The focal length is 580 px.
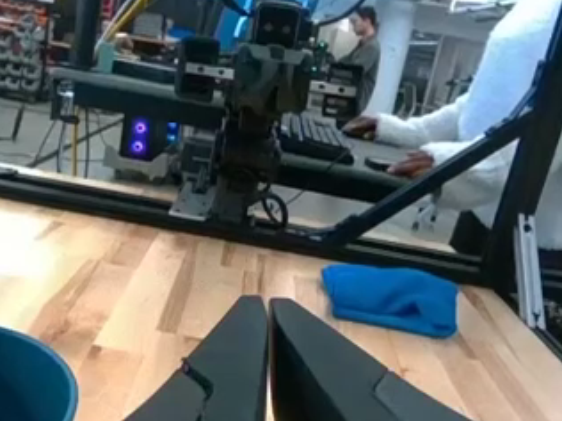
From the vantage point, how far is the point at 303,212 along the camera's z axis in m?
0.87

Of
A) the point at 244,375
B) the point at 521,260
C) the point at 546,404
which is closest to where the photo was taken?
the point at 244,375

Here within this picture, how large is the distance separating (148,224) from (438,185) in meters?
0.39

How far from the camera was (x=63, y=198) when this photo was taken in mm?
771

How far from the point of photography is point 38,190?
76.9 centimetres

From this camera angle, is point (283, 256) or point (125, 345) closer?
point (125, 345)

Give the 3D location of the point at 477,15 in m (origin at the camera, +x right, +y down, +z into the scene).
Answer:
(1.442, -1.453, 4.490)

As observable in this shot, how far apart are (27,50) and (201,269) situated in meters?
4.37

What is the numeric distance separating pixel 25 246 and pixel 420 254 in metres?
0.53

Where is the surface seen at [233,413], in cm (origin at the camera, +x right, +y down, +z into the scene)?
(-0.5, 2.2, 6.3)

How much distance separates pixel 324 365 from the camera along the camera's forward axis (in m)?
0.08

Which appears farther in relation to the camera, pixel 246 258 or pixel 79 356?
pixel 246 258

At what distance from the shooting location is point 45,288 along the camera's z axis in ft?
1.76

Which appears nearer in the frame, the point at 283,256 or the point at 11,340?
the point at 11,340

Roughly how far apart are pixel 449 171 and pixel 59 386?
691mm

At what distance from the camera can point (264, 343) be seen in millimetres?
83

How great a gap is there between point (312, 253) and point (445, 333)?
0.21m

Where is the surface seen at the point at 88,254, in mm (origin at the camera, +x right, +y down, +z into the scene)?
(-218, 50, 627)

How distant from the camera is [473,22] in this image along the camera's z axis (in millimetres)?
4492

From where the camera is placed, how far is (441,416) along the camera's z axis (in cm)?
6.4

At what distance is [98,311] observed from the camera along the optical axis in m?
0.52

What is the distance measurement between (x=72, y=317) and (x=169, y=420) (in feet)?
1.56

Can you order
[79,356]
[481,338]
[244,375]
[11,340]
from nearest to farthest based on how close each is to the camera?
[244,375], [11,340], [79,356], [481,338]
